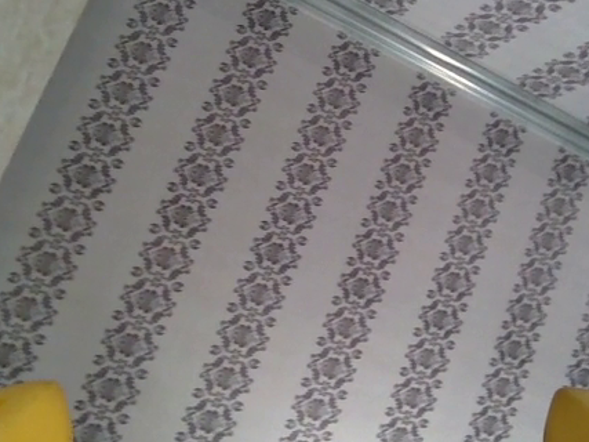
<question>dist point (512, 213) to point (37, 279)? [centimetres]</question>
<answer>68.8 cm</answer>
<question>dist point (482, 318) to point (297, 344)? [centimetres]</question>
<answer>29.4 cm</answer>
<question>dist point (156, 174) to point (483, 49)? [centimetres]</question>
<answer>49.1 cm</answer>
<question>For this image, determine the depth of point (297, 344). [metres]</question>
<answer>0.755 m</answer>
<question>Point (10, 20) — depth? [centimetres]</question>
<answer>45.7 cm</answer>
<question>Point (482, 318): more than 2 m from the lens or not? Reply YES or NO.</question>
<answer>NO</answer>
